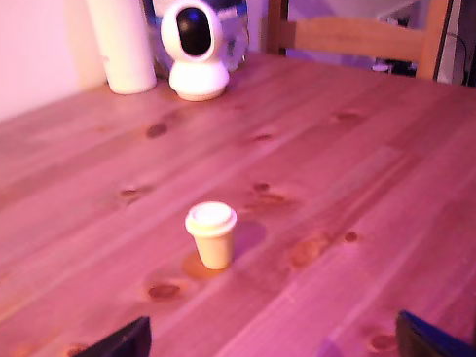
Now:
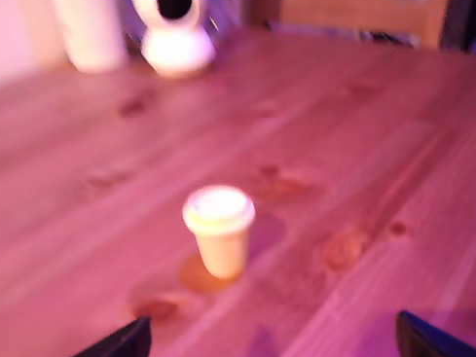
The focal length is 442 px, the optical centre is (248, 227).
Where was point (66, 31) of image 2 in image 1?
[106, 61]
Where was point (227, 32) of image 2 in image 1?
[244, 60]
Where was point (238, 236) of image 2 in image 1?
[224, 238]
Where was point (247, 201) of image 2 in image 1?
[232, 213]
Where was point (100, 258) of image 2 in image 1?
[126, 251]
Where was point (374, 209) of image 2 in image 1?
[336, 221]
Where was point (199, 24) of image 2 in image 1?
[215, 58]
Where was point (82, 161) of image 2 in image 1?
[115, 175]
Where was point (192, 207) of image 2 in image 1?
[191, 216]
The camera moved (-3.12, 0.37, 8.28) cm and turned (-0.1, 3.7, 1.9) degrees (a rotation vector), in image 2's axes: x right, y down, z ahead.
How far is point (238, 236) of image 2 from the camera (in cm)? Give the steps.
Same point in image 1: (224, 238)
Lens distortion: small
With the camera's turn undone = (224, 238) rotated by (0.1, -3.7, -1.9) degrees = (196, 239)
Parallax in x = 196 - 238 = -42 px
Pixels from centre = 196 - 248 = -52 px
Depth = (focal length * move right - pixels from centre * move ahead) / parallax = (442 * (-3.12) - (-52) * 8.28) / (-42) = (-1379.04 - (-430.56)) / (-42) = -948.48 / (-42) = 22.6 cm
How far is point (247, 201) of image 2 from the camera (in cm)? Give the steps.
Same point in image 1: (232, 213)
Lens distortion: small
With the camera's turn undone = (232, 213) rotated by (0.1, -3.7, -1.9) degrees = (203, 213)
Parallax in x = 203 - 247 = -44 px
Pixels from centre = 203 - 248 = -45 px
Depth = (focal length * move right - pixels from centre * move ahead) / parallax = (442 * (-3.12) - (-45) * 8.28) / (-44) = (-1379.04 - (-372.6)) / (-44) = -1006.44 / (-44) = 22.9 cm
